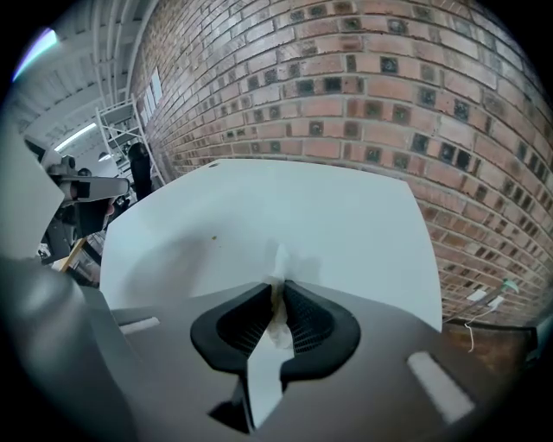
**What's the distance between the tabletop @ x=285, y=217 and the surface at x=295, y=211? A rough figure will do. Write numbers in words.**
Two centimetres.

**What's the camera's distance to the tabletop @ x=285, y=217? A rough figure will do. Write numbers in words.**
Twenty-one centimetres.

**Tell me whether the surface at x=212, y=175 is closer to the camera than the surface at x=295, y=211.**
No.

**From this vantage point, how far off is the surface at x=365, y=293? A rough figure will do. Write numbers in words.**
Ten centimetres.

